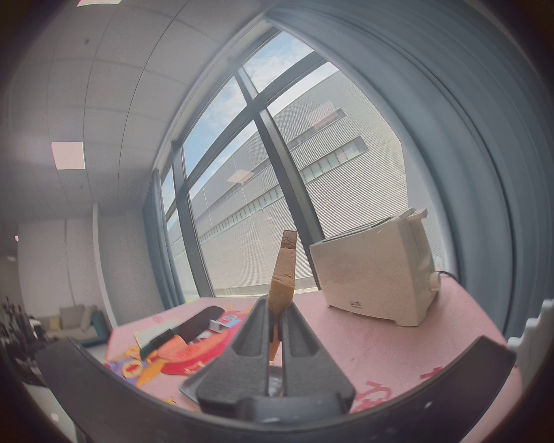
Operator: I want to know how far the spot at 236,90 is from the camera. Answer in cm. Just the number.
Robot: 114.1
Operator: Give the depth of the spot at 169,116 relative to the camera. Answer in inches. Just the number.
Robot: 56.3
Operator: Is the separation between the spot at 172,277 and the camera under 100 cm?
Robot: No
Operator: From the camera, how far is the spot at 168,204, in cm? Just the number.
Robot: 204.4
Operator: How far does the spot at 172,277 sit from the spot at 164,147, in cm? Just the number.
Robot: 187.5
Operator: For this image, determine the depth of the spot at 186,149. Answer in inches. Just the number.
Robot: 68.6
